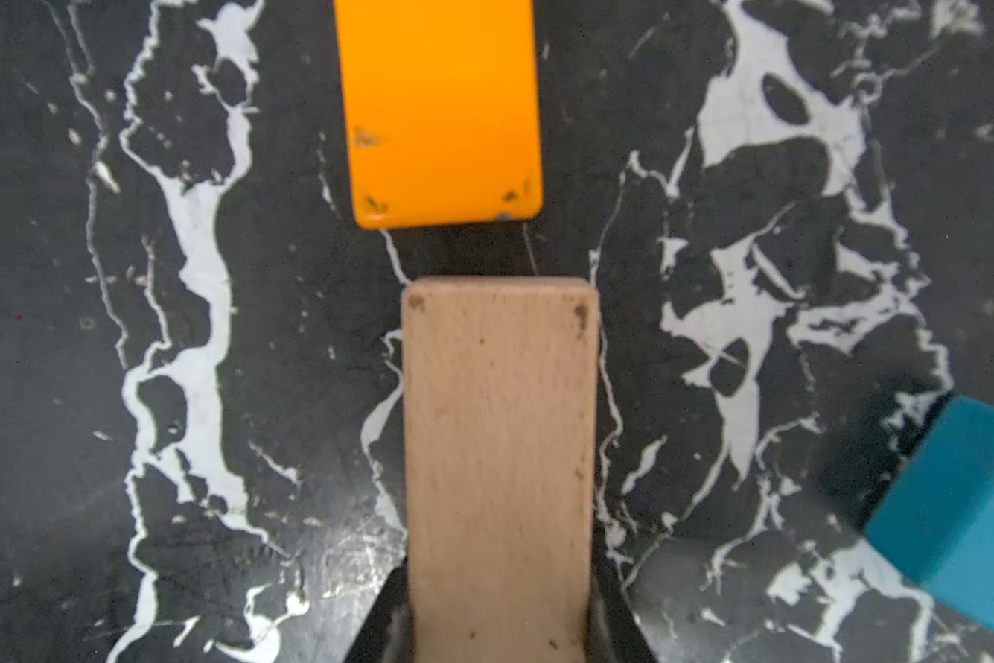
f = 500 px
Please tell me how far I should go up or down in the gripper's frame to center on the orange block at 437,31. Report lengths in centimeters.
up: 8.9
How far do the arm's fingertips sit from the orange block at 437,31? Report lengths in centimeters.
9.0
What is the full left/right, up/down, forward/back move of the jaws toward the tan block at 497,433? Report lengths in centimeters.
left: 0.2 / up: 4.2 / back: 0.8
